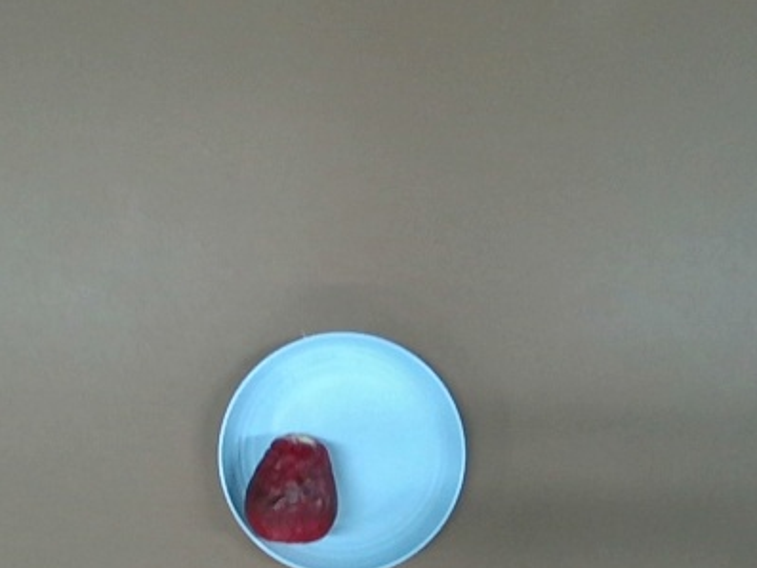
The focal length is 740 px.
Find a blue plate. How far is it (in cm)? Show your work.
Location: (389, 427)
Opposite edges: (218, 454), (466, 454)
Span in the image = 466 − 218 = 248 px
True span ≈ 20.0 cm
Depth = focal length × true span ÷ span in the image = 740 × 20.0 ÷ 248 = 59.7 cm
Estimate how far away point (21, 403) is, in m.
0.62
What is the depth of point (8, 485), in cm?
62.2
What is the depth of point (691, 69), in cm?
59.7
